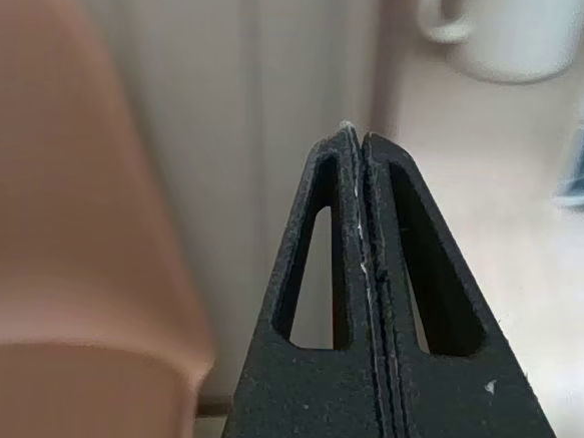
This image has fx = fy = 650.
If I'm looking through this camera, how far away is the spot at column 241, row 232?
The distance between the lens and the spot at column 241, row 232 is 27.0in.
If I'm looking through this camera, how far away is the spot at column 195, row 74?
The distance between the lens and the spot at column 195, row 74 is 21.8in.
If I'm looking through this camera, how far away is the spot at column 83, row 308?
The distance between the lens and the spot at column 83, row 308 is 25.9in.
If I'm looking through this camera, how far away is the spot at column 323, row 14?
The distance between the lens and the spot at column 323, row 14 is 20.6in.
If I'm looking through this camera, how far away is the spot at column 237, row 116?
The distance between the lens and the spot at column 237, row 116 is 23.1in.
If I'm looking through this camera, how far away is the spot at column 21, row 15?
The distance between the lens and the spot at column 21, row 15 is 17.9in.
